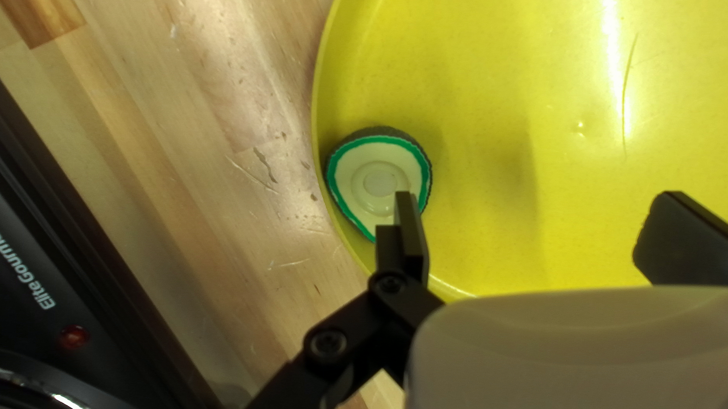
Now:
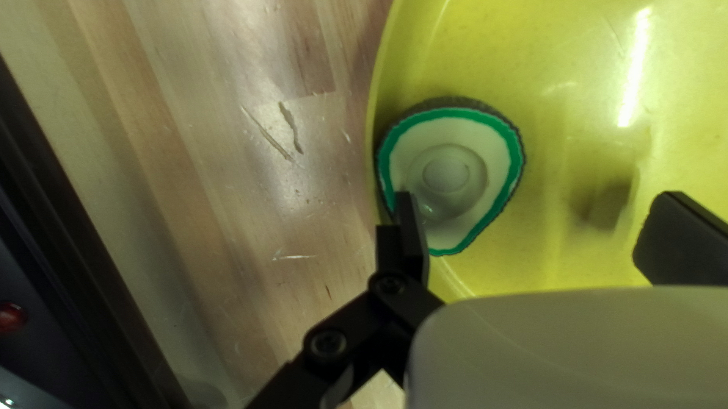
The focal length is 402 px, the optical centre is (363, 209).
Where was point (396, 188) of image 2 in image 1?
[345, 198]
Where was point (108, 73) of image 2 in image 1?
[124, 146]
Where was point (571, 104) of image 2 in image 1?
[465, 117]
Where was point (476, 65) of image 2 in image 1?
[389, 100]
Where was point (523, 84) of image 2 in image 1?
[426, 108]
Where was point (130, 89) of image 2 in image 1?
[142, 155]
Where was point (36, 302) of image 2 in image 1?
[94, 322]
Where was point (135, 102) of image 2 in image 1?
[147, 164]
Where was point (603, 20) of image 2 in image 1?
[471, 56]
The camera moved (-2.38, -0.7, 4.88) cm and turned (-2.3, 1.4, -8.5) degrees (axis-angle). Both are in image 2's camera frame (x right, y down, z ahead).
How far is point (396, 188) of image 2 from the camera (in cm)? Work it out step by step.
In image 1: (345, 198)
Lens distortion: small
Corrected for the turn = (345, 198) rotated by (2.3, -1.4, 8.5) degrees = (338, 179)
Shift in x = 338 - 396 = -58 px
Pixels from centre = 338 - 363 = -25 px
Depth = (focal length · move right - pixels from centre · move ahead) / shift = (402 · (-2.38) - (-25) · 4.88) / (-58) = (-956.76 - (-122)) / (-58) = -834.76 / (-58) = 14.4 cm
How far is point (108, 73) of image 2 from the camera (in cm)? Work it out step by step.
In image 1: (124, 146)
Lens distortion: small
Corrected for the turn = (124, 146) rotated by (2.3, -1.4, 8.5) degrees = (122, 92)
Shift in y = 92 - 73 = 19 px
Pixels from centre = 92 - 209 = -117 px
Depth = (focal length · move down - pixels from centre · move ahead) / shift = (402 · (-0.7) - (-117) · 4.88) / 19 = (-281.4 - (-570.96)) / 19 = 289.56 / 19 = 15.2 cm
